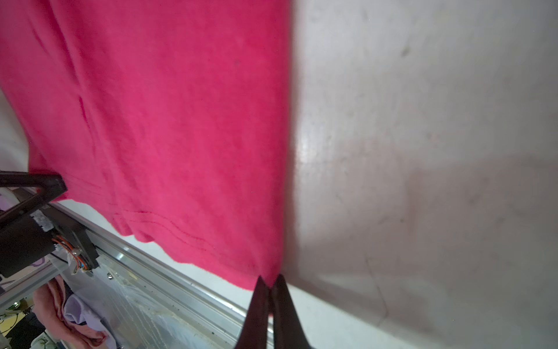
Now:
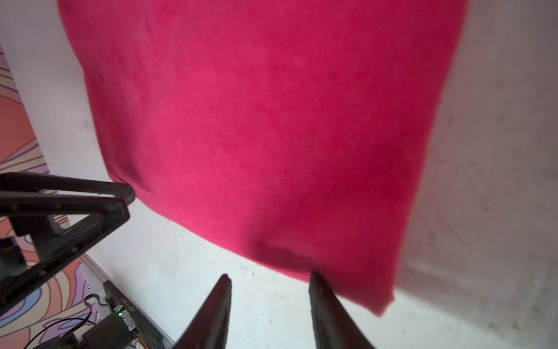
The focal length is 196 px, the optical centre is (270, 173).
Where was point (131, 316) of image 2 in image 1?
[45, 215]
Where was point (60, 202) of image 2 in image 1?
moved
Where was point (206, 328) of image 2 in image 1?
on the gripper
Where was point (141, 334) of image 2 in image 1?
[62, 235]
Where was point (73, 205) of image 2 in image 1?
moved
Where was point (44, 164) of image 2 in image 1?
out of view
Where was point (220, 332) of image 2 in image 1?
on the gripper
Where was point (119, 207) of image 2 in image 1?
moved
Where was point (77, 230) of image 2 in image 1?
moved
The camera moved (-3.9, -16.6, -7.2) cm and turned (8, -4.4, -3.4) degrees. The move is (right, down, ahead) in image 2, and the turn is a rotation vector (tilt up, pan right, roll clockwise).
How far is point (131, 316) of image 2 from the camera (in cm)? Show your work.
In image 1: (45, 215)
Lens distortion: small, but non-square pixels can throw off triangulation
Depth by eye: about 34.7 cm
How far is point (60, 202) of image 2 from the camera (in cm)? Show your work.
In image 1: it moved, so can't triangulate
Depth by eye: about 11.7 cm
